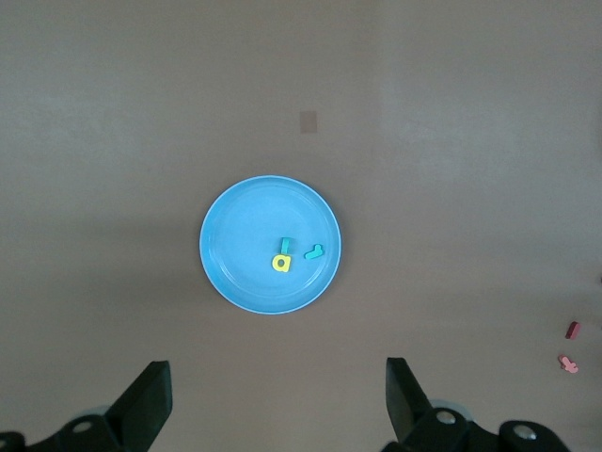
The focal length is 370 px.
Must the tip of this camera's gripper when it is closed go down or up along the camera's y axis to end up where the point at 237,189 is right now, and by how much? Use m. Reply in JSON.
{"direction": "up", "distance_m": 0.118}

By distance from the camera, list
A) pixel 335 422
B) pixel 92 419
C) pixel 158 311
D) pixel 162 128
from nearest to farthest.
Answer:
1. pixel 92 419
2. pixel 162 128
3. pixel 158 311
4. pixel 335 422

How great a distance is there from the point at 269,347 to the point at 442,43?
0.504m

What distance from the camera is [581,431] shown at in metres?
0.594

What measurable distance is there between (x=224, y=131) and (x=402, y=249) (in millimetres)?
307

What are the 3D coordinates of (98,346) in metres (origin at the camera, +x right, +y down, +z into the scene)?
(-0.314, 0.177, 0.552)

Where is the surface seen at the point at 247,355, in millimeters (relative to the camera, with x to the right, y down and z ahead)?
(-86, 193, 560)

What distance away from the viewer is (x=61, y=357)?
21.79 inches

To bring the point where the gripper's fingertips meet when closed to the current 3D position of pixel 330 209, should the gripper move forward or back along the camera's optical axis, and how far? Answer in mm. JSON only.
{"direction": "forward", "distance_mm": 340}

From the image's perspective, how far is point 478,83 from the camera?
507 mm

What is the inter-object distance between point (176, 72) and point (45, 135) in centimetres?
20.4

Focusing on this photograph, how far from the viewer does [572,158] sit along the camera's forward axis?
527 millimetres

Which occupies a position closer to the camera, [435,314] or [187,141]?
[187,141]

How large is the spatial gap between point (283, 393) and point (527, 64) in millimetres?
600

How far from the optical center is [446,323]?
0.560m

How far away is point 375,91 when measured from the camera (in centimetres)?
50.5

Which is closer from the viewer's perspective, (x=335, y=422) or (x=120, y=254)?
(x=120, y=254)

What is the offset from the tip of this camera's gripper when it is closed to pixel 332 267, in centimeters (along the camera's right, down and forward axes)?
(5.1, -0.8, 35.6)

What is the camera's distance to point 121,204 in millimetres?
520

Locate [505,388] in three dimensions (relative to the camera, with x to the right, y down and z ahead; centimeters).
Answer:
(32.3, 25.4, 57.9)

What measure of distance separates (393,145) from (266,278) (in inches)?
10.42

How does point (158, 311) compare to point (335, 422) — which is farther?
point (335, 422)

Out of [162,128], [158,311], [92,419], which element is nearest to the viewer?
[92,419]

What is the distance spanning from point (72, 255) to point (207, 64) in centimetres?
33.7

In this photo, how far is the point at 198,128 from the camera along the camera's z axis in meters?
0.507

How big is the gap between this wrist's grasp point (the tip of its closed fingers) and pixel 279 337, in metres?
0.407

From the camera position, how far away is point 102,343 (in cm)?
55.2
